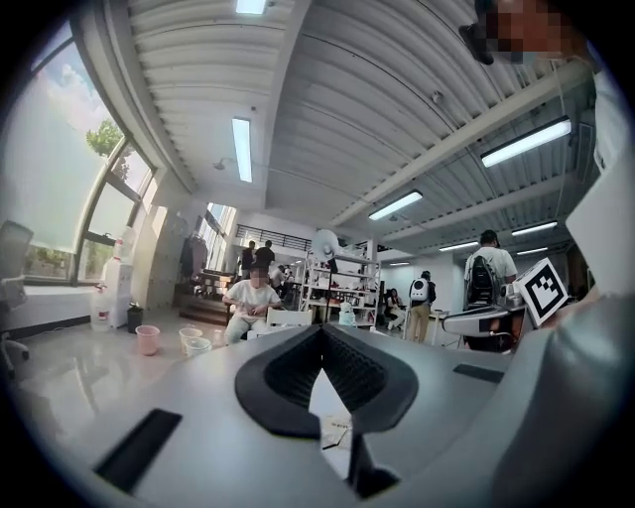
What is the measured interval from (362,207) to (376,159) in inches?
45.06

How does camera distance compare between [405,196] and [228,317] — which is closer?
[228,317]

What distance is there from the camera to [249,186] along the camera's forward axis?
295.1cm

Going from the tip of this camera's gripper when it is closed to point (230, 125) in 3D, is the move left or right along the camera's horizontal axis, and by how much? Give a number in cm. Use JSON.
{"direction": "left", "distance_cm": 118.7}

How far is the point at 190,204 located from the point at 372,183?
13.969ft

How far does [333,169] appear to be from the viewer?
226.8 centimetres

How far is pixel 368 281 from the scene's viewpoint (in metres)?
4.16

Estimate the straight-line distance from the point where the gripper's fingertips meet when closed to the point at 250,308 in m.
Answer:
1.70

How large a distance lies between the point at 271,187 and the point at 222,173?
41.10 inches

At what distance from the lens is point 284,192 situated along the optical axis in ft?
10.31

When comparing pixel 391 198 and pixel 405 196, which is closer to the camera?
pixel 405 196

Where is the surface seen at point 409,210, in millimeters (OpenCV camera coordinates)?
(2063, -944, 3072)

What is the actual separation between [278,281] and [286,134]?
422.8 centimetres

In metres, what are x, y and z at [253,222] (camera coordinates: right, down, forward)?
(-2.195, -0.985, 4.752)

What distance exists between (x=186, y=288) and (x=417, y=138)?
5.36 m

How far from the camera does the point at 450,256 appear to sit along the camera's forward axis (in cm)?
426.4

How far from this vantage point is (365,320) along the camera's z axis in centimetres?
391.0

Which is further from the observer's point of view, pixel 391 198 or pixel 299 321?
pixel 391 198

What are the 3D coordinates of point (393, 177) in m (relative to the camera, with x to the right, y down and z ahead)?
(1.195, -1.207, 2.124)

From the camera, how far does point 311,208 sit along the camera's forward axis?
3.74 metres

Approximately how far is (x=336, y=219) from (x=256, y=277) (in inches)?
112.86

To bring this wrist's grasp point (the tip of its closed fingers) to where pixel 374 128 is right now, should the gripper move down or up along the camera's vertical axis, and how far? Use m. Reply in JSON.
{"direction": "up", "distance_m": 1.528}

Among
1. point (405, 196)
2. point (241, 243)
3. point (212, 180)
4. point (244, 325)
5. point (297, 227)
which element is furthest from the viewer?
point (297, 227)

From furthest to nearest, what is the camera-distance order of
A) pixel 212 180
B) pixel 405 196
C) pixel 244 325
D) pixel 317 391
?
pixel 212 180 → pixel 405 196 → pixel 244 325 → pixel 317 391

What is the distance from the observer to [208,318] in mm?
2334

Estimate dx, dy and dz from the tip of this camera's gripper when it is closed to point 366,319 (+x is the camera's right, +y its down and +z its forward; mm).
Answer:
(1339, 1875, 3823)

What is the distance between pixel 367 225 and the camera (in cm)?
420.6
